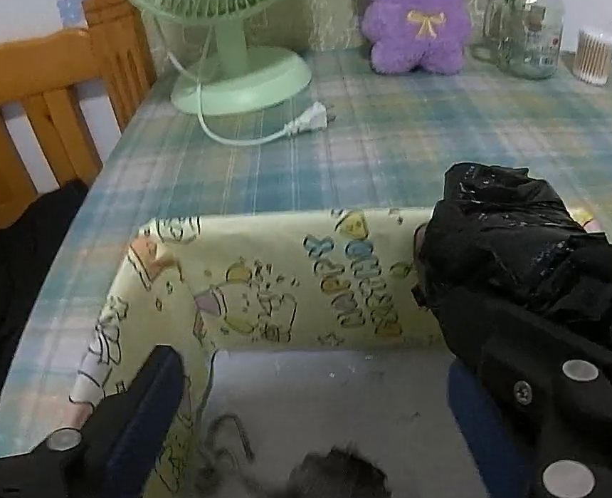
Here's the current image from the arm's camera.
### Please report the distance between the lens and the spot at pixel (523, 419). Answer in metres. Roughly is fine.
It's roughly 0.07 m from the lens.

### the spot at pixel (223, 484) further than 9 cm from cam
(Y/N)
Y

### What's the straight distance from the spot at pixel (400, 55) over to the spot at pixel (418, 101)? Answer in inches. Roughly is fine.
3 in

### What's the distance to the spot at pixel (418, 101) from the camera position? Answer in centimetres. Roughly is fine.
Estimated at 44 cm.

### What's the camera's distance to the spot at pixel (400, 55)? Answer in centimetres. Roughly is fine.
Roughly 47 cm.

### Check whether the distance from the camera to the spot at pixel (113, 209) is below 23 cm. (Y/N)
N

